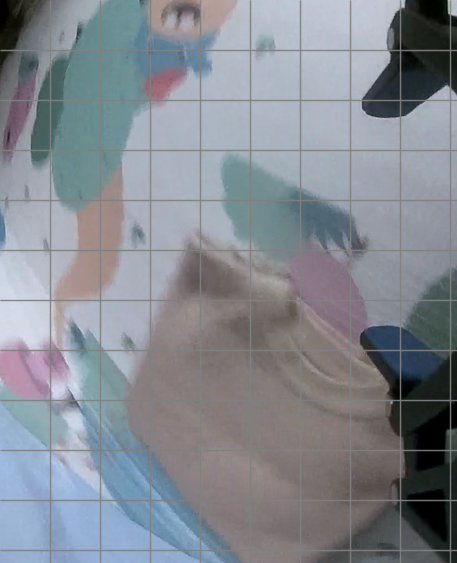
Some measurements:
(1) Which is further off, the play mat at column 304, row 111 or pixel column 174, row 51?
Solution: Pixel column 174, row 51 is further away.
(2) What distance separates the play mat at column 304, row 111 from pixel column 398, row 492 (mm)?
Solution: I get 310 millimeters.
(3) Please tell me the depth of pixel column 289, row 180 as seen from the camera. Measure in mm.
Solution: 337 millimeters.
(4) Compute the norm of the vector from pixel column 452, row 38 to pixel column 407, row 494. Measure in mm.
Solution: Best guess: 101 millimeters.
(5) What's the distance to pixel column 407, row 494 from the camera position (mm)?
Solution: The camera is 82 millimeters from pixel column 407, row 494.
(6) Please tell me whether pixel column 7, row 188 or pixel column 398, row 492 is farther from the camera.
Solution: Pixel column 7, row 188 sits farther back.
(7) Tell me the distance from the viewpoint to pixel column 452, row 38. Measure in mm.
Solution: Close to 60 millimeters.
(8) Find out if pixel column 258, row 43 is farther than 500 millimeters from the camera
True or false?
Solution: false
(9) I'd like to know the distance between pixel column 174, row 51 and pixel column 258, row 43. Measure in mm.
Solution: Best guess: 128 millimeters.
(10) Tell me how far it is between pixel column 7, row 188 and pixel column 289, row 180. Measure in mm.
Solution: 683 millimeters or so.
